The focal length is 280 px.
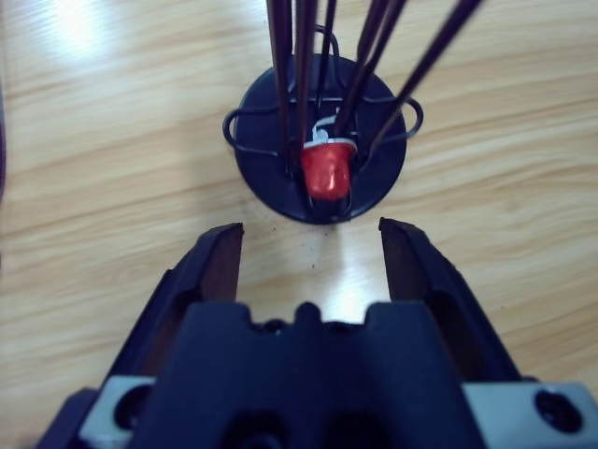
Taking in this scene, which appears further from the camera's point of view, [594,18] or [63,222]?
[594,18]

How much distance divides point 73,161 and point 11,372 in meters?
0.139

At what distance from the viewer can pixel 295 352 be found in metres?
0.051

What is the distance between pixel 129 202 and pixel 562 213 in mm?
292

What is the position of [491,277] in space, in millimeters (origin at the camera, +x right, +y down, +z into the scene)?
(124, 27, 186)

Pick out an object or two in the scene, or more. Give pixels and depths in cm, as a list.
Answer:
- red capsule (328,170): 14.2 cm

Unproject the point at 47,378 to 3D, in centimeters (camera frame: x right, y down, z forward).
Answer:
(-16.1, 8.7, 16.6)

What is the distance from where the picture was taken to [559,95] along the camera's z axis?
0.643ft

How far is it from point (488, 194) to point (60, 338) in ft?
0.958

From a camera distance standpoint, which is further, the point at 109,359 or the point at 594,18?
the point at 594,18

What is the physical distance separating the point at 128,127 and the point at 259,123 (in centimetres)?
8.5

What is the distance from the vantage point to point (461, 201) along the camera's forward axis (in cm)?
18.8

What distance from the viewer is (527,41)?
196 mm

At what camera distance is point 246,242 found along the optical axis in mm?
178

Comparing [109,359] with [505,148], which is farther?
[505,148]

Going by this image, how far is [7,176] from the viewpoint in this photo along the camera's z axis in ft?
0.561

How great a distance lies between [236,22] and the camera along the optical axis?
7.24 inches

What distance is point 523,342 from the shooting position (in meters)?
0.185
